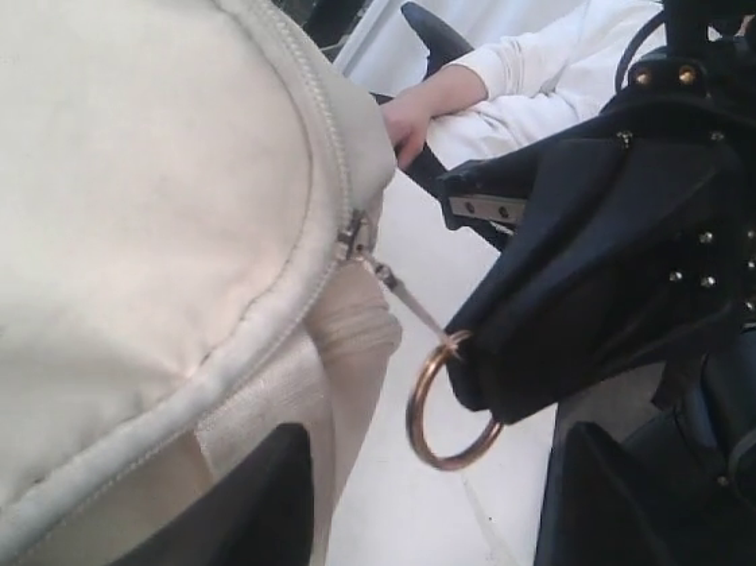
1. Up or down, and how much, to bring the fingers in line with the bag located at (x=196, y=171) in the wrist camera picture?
up: 0.045 m
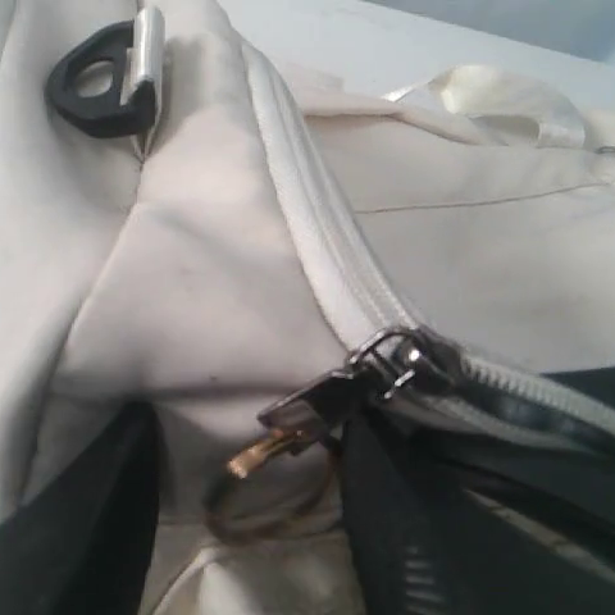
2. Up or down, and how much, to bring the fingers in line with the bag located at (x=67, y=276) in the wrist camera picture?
up: 0.029 m
